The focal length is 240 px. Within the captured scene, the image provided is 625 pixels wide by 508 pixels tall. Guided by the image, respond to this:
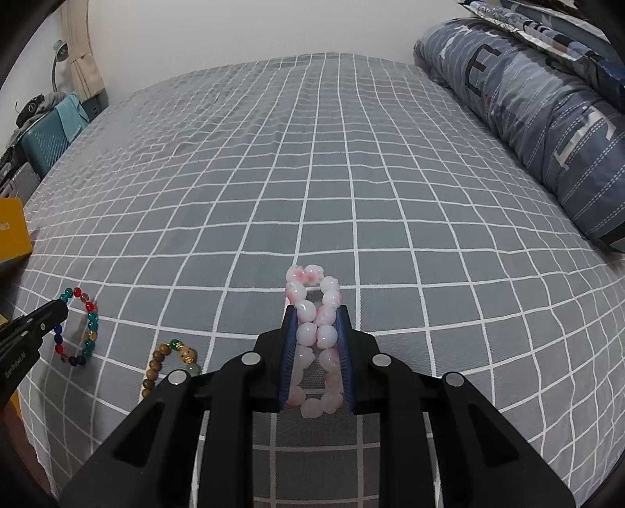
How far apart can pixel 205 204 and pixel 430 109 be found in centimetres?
54.1

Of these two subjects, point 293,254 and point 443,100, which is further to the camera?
point 443,100

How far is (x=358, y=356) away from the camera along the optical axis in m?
0.077

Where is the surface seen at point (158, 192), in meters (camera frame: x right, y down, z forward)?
(-0.219, -0.083, 0.265)

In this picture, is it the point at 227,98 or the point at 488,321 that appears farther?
the point at 227,98

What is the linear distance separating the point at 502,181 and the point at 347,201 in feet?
0.894

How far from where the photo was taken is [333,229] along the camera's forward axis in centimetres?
21.6

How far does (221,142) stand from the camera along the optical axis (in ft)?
1.145

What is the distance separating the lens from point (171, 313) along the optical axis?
15.7 centimetres

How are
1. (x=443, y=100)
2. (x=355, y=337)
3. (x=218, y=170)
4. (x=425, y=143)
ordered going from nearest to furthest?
1. (x=355, y=337)
2. (x=218, y=170)
3. (x=425, y=143)
4. (x=443, y=100)

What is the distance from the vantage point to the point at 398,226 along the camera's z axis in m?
0.218

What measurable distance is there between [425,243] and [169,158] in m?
0.403

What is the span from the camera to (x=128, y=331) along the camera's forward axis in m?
0.142

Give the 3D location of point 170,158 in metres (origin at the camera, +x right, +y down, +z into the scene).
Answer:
(-0.254, -0.164, 0.329)

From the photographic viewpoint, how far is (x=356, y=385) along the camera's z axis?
0.065m

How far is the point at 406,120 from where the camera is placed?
0.409 meters

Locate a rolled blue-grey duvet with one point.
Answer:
(547, 117)
